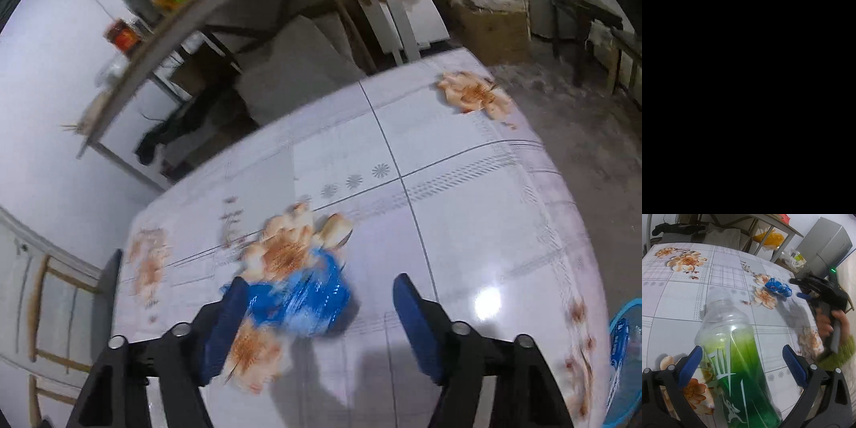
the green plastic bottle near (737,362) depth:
117 mm.
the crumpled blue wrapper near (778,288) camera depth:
275 mm.
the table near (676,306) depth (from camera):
150 mm.
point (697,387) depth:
109 mm.
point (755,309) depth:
231 mm.
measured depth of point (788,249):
1623 mm.
